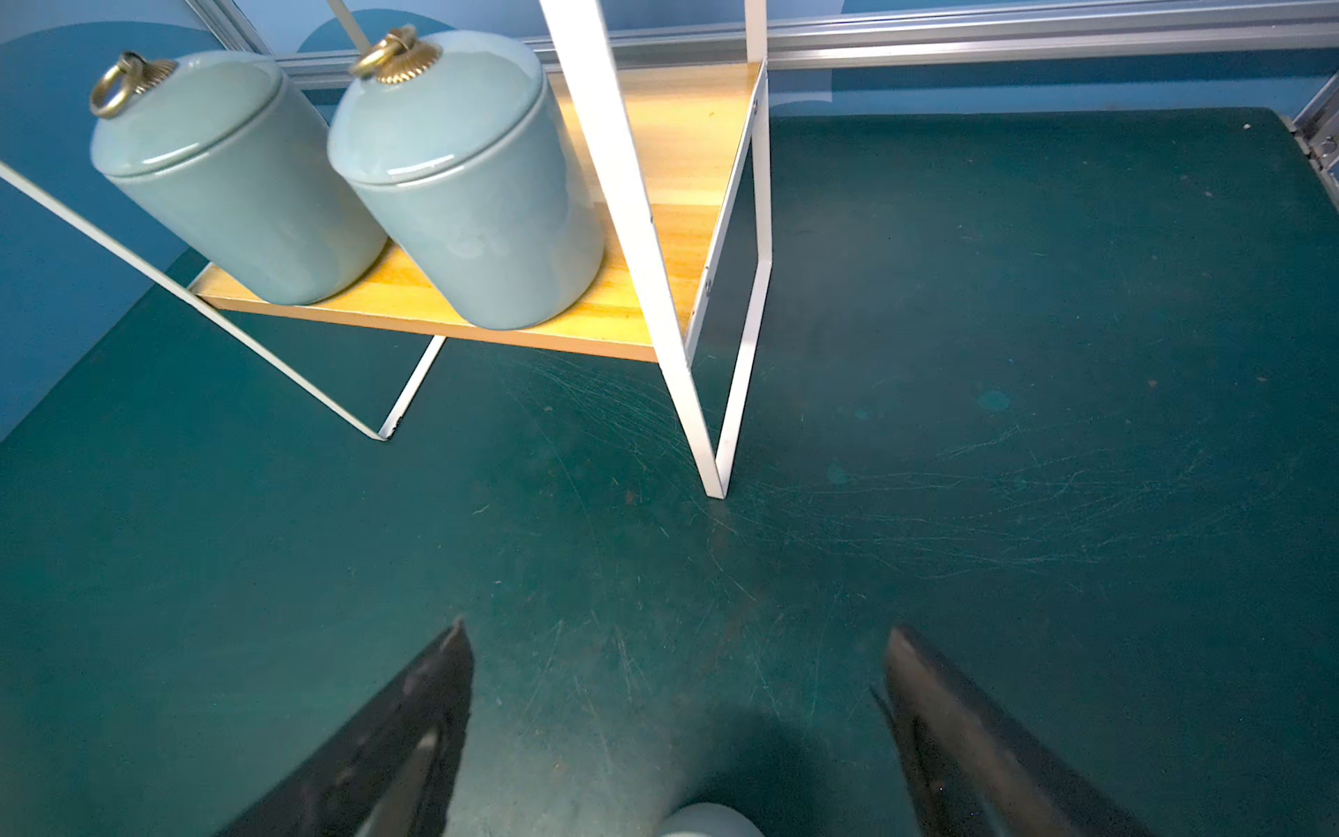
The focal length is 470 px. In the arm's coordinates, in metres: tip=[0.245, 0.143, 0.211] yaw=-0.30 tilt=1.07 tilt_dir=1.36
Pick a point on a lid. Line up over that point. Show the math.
Lid: at (443, 91)
Going straight down, the gripper lands at: (732, 716)
Gap right in the picture ≈ -0.069 m
Gap up in the picture ≈ 0.150 m
Picture right, in the arm's axes = (cos(yaw), sin(yaw)) = (cos(-0.30), sin(-0.30)) = (0.955, -0.296)
Picture up, in the arm's axes = (-sin(yaw), cos(yaw)) = (0.296, 0.955)
Move = gap right × picture right + gap up × picture up = -0.069 × (0.955, -0.296) + 0.150 × (0.296, 0.955) = (-0.021, 0.164) m
Goal = tip + move = (0.245, 0.143) + (-0.021, 0.164) = (0.224, 0.307) m
Length of the move = √((-0.021)² + 0.164²) = 0.165 m
Lined up before moving (within 0.02 m)? 0.165 ≥ 0.02, so no
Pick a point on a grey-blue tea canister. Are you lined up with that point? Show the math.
Grey-blue tea canister: at (206, 134)
Going straight down, the gripper lands at: (732, 716)
Gap right in the picture ≈ -0.179 m
Gap up in the picture ≈ 0.171 m
Picture right, in the arm's axes = (cos(yaw), sin(yaw)) = (cos(-0.30), sin(-0.30)) = (0.955, -0.296)
Picture up, in the arm's axes = (-sin(yaw), cos(yaw)) = (0.296, 0.955)
Move = gap right × picture right + gap up × picture up = -0.179 × (0.955, -0.296) + 0.171 × (0.296, 0.955) = (-0.120, 0.216) m
Goal = tip + move = (0.245, 0.143) + (-0.120, 0.216) = (0.125, 0.359) m
Length of the move = √((-0.120)² + 0.216²) = 0.247 m
Lined up (within 0.02 m)? 0.247 ≥ 0.02, so no
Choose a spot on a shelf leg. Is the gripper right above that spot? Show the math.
Shelf leg: at (127, 257)
Going straight down, the gripper lands at: (732, 716)
Gap right in the picture ≈ -0.289 m
Gap up in the picture ≈ 0.181 m
Picture right, in the arm's axes = (cos(yaw), sin(yaw)) = (cos(-0.30), sin(-0.30)) = (0.955, -0.296)
Picture up, in the arm's axes = (-sin(yaw), cos(yaw)) = (0.296, 0.955)
Move = gap right × picture right + gap up × picture up = -0.289 × (0.955, -0.296) + 0.181 × (0.296, 0.955) = (-0.222, 0.258) m
Goal = tip + move = (0.245, 0.143) + (-0.222, 0.258) = (0.023, 0.401) m
Length of the move = √((-0.222)² + 0.258²) = 0.340 m
Lined up (within 0.02 m)? 0.340 ≥ 0.02, so no
